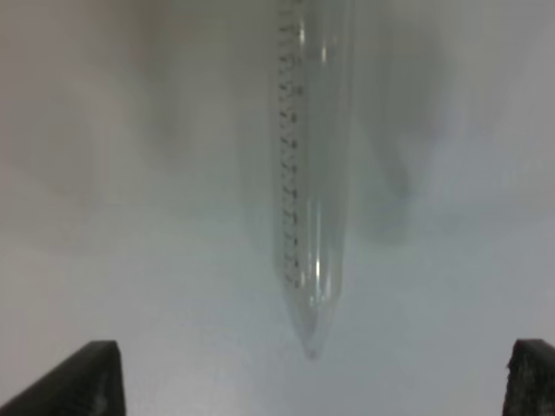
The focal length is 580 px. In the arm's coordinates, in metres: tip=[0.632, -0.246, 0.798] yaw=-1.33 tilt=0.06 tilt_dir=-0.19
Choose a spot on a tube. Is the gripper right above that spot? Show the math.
Tube: pixel (314, 192)
Going straight down, the gripper lands at: (295, 279)
Error right in the image ≈ 0.005 m
Error up in the image ≈ 0.025 m
Image right, in the arm's axes = (cos(yaw), sin(yaw)) = (cos(-1.33), sin(-1.33)) = (0.238, -0.971)
Image up, in the arm's axes = (-sin(yaw), cos(yaw)) = (0.971, 0.238)
Move = error right × image right + error up × image up = 0.005 × (0.238, -0.971) + 0.025 × (0.971, 0.238) = (0.025, 0.001) m
New position = tip + move = (0.632, -0.246) + (0.025, 0.001) = (0.657, -0.245) m
Length of the move = √(0.025² + 0.001²) = 0.025 m
Lined up (within 0.02 m)? 0.025 ≥ 0.02, so no
